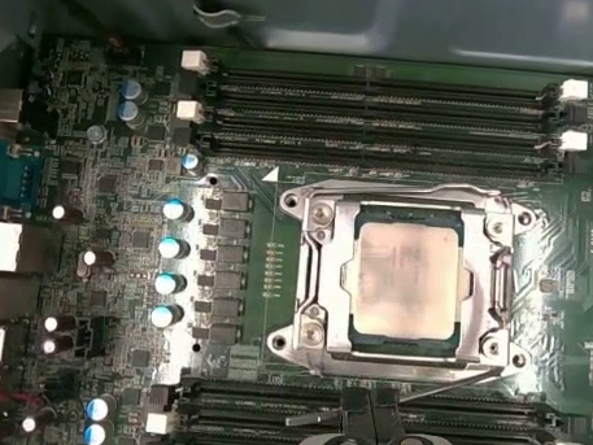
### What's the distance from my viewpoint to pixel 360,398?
146 mm.

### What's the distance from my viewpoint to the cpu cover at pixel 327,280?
198 mm.

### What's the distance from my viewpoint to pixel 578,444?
176 mm.

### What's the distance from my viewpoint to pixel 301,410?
194 mm.

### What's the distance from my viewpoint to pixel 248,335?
203 mm.

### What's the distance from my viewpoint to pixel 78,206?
213 mm.

